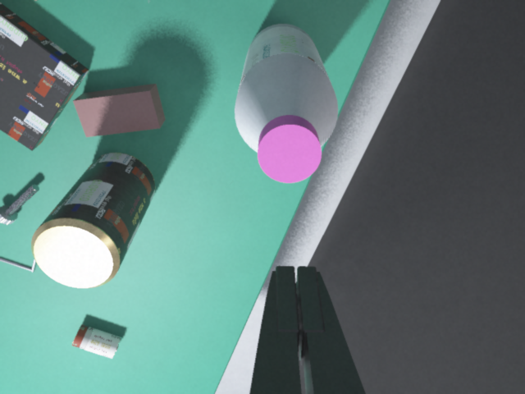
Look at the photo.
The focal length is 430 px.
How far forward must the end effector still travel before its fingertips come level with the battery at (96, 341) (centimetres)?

Roughly 24.6cm ahead of the tips.

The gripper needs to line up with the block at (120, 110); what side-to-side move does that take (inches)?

For the block at (120, 110): 5.3in to the left.

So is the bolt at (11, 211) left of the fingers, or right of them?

Easy: left.

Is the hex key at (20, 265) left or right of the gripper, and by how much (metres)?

Approximately 0.286m to the left.

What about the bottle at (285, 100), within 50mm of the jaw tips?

No.

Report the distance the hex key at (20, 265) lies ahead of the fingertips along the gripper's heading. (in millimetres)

That'd be 265mm.

